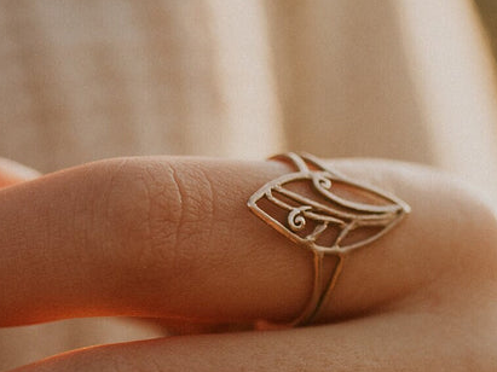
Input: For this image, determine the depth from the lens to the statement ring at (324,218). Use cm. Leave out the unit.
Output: 17.0
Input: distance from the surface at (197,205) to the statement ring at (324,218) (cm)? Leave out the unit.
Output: 1.6
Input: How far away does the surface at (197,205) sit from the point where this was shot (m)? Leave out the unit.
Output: 0.167
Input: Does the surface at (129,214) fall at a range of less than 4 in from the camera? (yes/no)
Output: no
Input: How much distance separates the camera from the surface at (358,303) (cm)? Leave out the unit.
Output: 17.8
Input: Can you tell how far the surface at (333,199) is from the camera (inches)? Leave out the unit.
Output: 6.7
